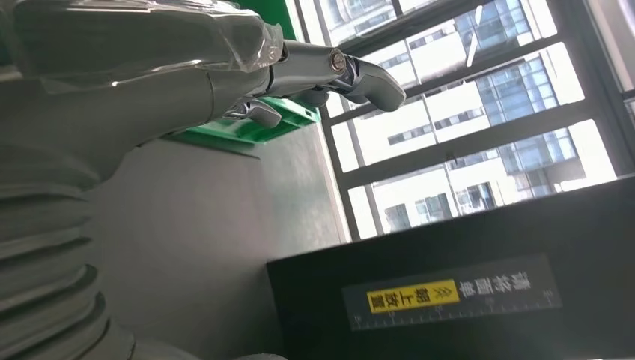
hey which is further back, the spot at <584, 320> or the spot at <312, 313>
The spot at <312, 313>, it's more distant.
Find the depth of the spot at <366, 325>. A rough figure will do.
The spot at <366, 325> sits about 14 inches away.
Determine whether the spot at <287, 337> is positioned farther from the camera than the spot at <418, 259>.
yes
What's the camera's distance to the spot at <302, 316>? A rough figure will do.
Looks like 15 inches.
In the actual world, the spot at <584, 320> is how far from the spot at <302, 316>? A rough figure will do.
Around 11 inches.
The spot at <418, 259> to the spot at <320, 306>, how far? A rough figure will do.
Roughly 5 inches.
